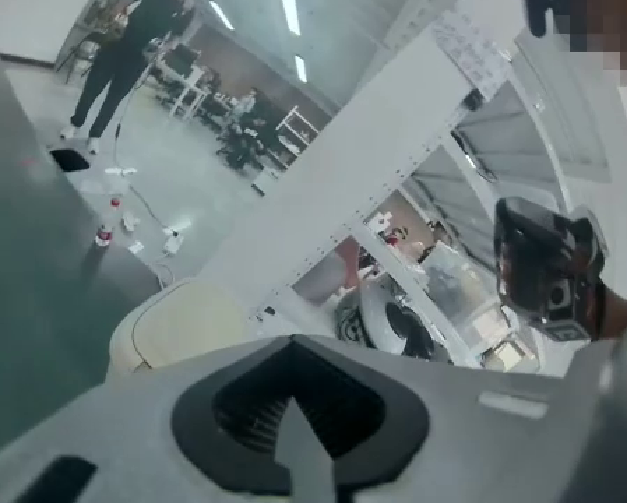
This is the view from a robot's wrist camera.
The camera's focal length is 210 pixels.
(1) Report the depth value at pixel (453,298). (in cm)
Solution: 111
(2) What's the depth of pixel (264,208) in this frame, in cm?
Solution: 58
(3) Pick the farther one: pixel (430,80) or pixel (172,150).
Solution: pixel (172,150)
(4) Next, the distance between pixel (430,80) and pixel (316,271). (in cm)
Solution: 81
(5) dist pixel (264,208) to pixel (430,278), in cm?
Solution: 114
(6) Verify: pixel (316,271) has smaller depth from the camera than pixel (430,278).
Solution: Yes.
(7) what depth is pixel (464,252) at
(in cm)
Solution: 140
